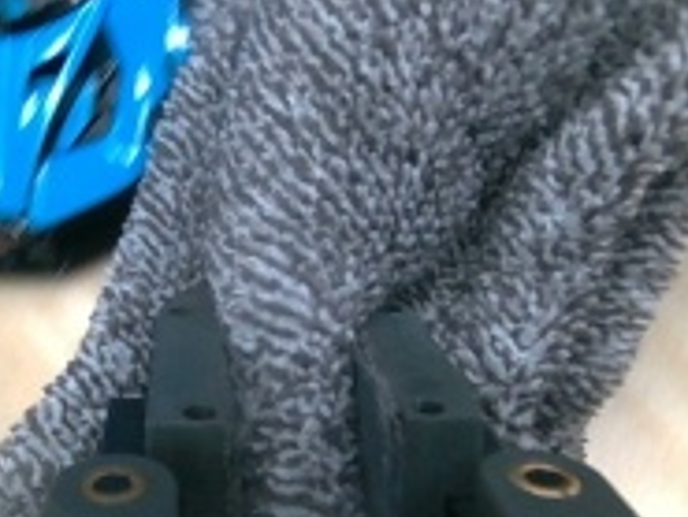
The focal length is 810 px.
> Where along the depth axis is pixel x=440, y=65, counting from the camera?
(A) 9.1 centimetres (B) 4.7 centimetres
(A) 9.1 centimetres
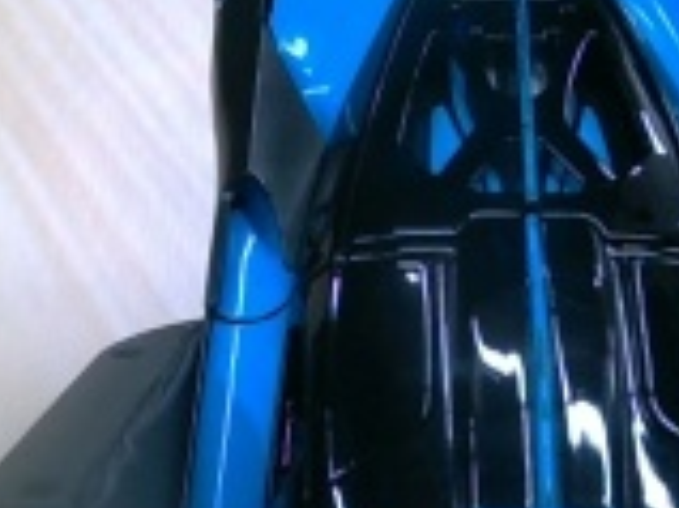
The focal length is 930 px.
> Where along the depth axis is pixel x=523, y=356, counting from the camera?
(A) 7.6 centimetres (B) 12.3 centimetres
(A) 7.6 centimetres
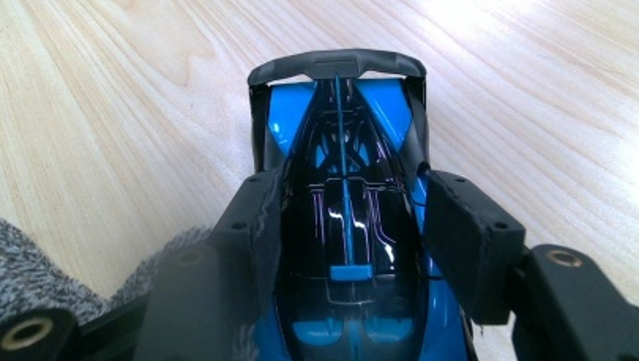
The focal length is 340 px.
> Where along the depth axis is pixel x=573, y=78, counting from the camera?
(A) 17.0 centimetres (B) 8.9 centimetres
(A) 17.0 centimetres
